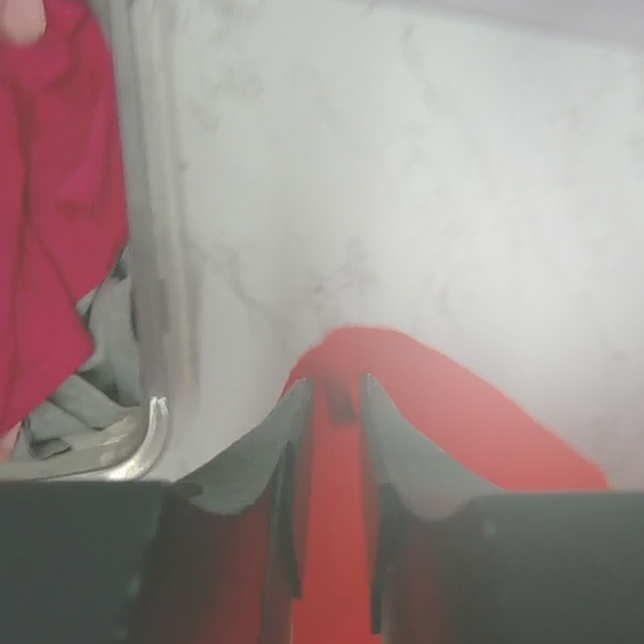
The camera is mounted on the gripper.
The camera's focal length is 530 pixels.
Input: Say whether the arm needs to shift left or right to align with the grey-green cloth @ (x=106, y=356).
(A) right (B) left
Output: B
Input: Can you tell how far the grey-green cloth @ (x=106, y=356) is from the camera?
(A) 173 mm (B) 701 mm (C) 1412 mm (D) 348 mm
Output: D
